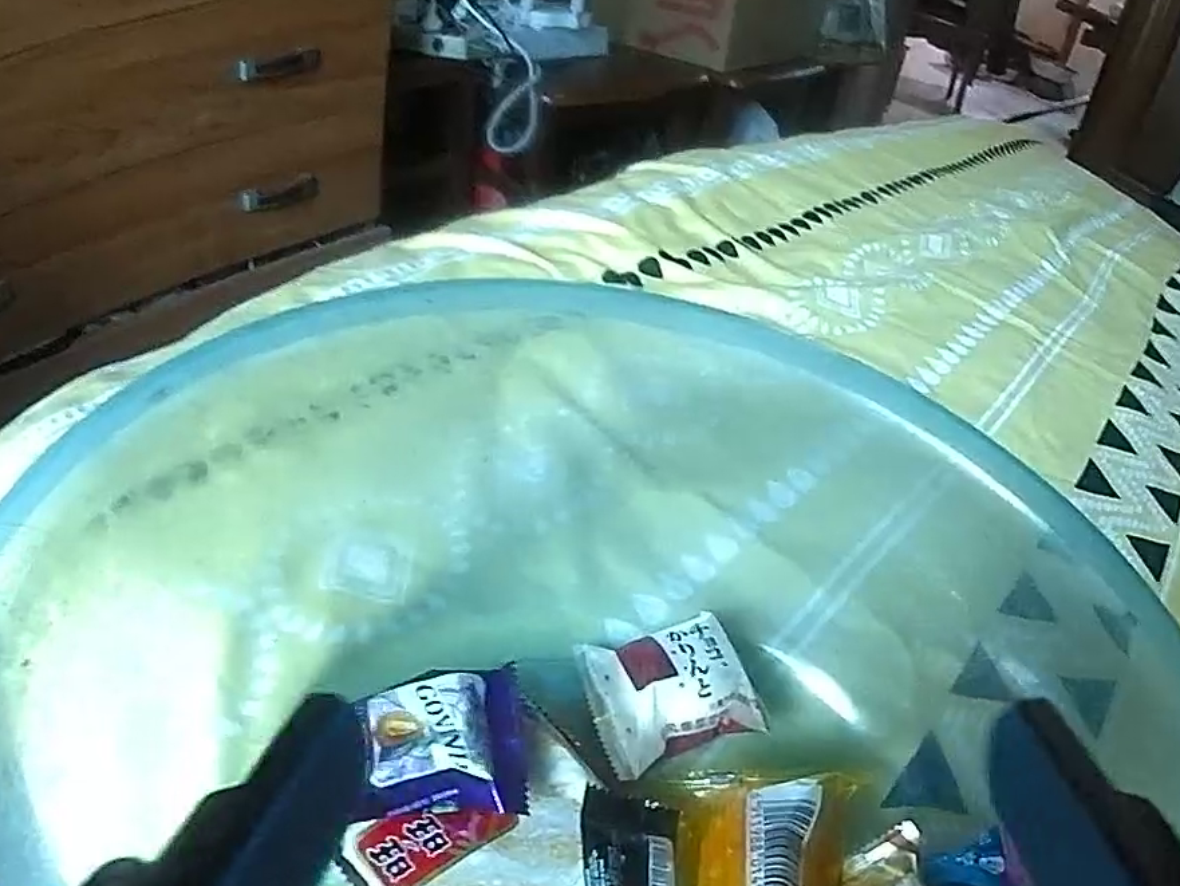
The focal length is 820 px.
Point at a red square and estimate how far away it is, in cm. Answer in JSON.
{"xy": [670, 689], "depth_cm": 28.3}
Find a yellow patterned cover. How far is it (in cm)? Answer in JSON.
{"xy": [1080, 341], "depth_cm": 63.8}
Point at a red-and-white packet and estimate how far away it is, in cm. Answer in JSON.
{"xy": [423, 874], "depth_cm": 21.3}
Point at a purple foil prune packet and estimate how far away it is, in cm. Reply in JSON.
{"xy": [445, 747], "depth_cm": 22.8}
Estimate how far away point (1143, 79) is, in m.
1.579
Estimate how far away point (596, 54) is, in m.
1.327
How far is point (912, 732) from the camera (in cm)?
31.7
